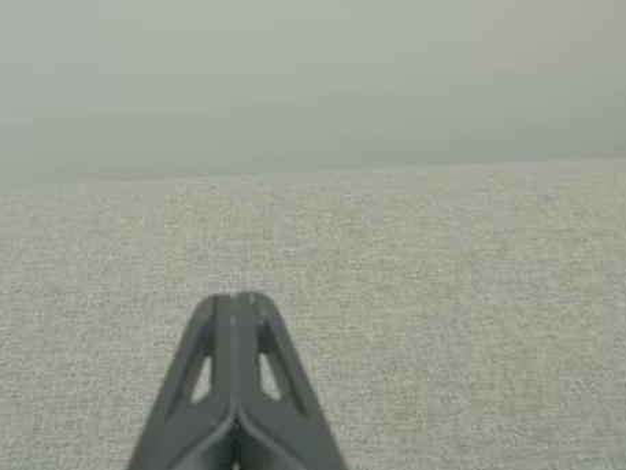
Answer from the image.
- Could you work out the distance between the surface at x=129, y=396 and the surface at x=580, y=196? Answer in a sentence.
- A straight line from the surface at x=129, y=396 to the surface at x=580, y=196 would be 12.1in long.
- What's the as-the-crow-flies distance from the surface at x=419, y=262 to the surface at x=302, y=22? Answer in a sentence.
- Going straight from the surface at x=419, y=262 to the surface at x=302, y=22 covers 14.9in.
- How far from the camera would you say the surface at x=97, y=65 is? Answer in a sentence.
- From the viewpoint of this photo, the surface at x=97, y=65 is 26.3in away.
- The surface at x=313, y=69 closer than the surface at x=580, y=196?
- No
